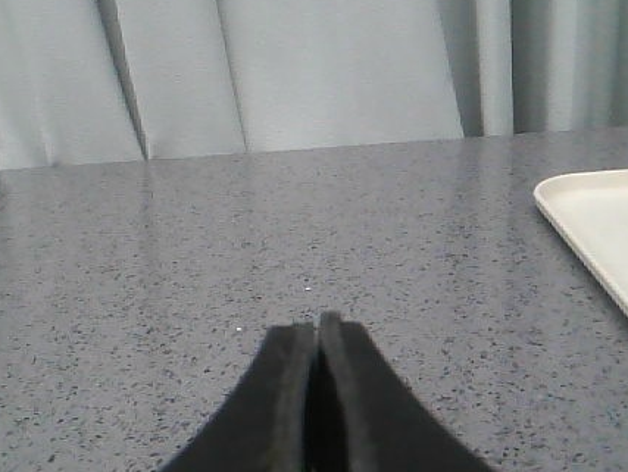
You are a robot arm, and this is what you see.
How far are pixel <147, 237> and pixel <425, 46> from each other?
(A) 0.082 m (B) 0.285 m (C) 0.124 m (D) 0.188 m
B
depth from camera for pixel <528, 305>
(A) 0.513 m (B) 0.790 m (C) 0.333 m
C
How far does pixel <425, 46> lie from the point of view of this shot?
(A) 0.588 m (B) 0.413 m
A
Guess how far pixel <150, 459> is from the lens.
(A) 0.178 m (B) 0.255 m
B
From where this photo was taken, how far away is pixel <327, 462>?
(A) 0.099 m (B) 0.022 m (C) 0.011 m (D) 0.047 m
A
